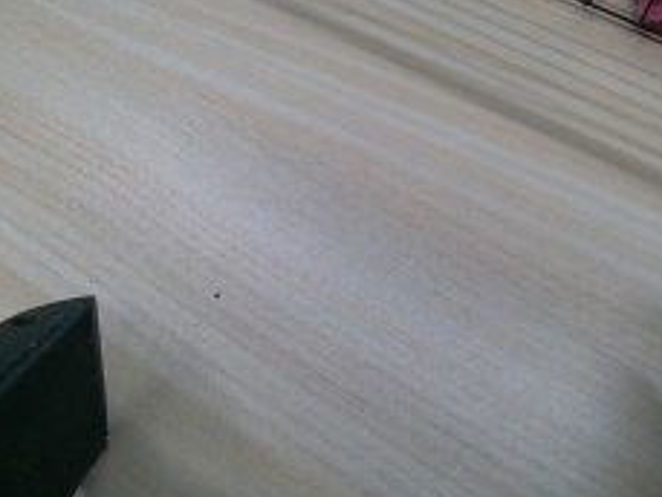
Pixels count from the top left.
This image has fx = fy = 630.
Between the surface at <221, 171> and the surface at <226, 21>, which is at greater depth?
=> The surface at <226, 21>
In terms of distance to the camera, which is greater: the surface at <128, 180> or the surface at <151, 27>?
=> The surface at <151, 27>
Give me the depth of the surface at <238, 327>.
=> 4.2 inches
